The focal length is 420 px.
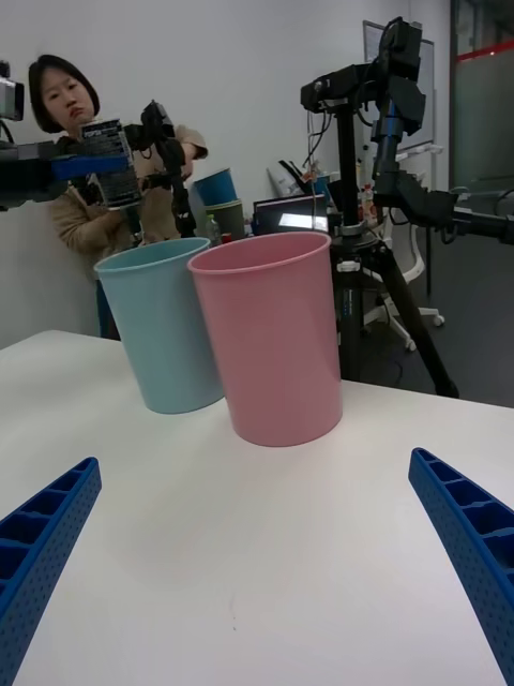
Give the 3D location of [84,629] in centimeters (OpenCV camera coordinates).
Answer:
(-13.1, 22.0, 32.3)

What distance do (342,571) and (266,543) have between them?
0.230 feet

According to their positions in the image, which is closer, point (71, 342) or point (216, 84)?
point (71, 342)

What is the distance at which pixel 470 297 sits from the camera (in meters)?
2.733

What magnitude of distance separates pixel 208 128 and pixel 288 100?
77.6 centimetres

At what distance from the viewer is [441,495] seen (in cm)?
12.4

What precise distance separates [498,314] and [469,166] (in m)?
3.128

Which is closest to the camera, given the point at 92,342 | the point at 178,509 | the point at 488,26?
the point at 178,509

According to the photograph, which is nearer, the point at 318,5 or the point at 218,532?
the point at 218,532

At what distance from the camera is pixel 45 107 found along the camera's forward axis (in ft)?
4.161

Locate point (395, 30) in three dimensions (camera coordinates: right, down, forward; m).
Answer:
(0.226, -0.498, 0.655)

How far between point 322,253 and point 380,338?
2.112 metres

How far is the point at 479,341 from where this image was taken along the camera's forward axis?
215.9 cm

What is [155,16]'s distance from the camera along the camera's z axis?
1.817 metres

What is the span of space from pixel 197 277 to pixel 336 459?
9.57 inches

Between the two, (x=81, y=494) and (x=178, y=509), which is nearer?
(x=81, y=494)

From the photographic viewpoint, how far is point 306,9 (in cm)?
268.3

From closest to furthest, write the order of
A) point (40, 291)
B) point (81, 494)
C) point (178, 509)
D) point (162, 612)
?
1. point (81, 494)
2. point (162, 612)
3. point (178, 509)
4. point (40, 291)

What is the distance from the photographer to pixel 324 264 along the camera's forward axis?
43.5cm

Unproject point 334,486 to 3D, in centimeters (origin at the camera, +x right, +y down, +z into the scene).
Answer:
(8.1, 13.8, 41.6)

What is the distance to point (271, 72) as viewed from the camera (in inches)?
96.96

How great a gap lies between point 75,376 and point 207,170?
5.334 feet

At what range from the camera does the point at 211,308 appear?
0.445 metres
